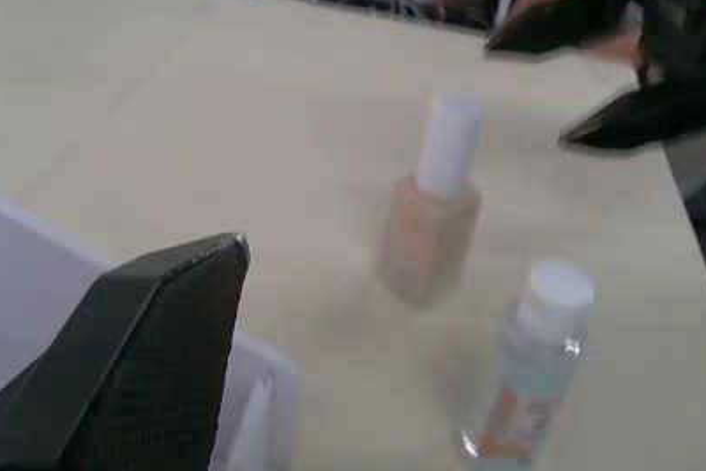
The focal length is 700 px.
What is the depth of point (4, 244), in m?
0.21
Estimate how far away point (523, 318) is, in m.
0.25
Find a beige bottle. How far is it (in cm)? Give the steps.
Position in the image: (436, 205)
Edges: (396, 188), (479, 209)
Span in pixels = √((479 - 396)² + (209 - 188)²) = 86 px
True span ≈ 4.3 cm
Distance from the camera = focal length × true span / span in pixels = 700 × 4.3 / 86 = 35.0 cm
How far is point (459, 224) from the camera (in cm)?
35.6
